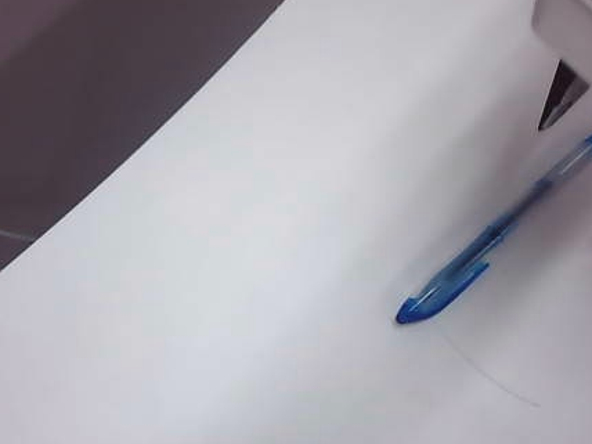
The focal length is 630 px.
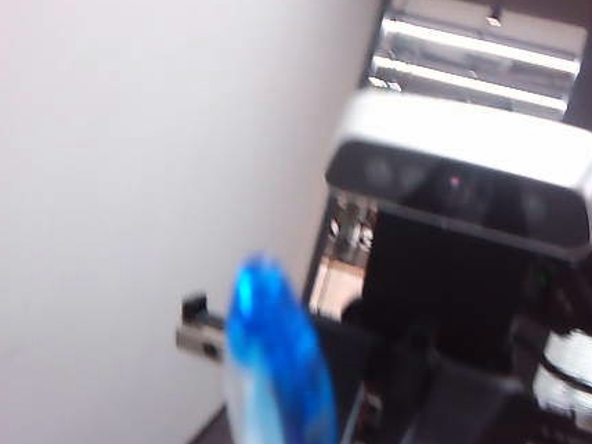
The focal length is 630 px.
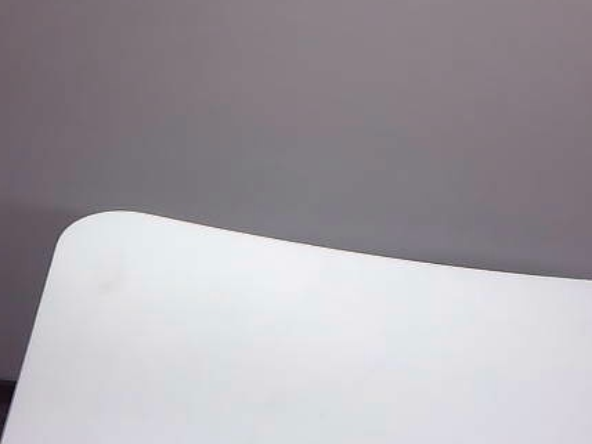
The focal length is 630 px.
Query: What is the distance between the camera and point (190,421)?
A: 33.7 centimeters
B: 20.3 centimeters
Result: A
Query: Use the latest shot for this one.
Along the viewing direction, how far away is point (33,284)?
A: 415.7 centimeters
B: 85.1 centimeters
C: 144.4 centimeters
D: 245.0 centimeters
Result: B
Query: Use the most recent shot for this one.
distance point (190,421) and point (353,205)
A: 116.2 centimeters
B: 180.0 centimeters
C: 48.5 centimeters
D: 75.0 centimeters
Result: C
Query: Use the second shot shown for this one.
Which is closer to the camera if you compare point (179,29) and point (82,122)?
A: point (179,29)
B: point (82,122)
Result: B
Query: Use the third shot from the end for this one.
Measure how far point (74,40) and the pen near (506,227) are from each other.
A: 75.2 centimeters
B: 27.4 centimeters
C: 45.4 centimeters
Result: C
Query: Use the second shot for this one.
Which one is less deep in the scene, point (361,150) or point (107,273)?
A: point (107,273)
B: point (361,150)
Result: B
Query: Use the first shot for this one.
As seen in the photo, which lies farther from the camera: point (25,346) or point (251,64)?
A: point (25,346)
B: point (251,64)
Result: B
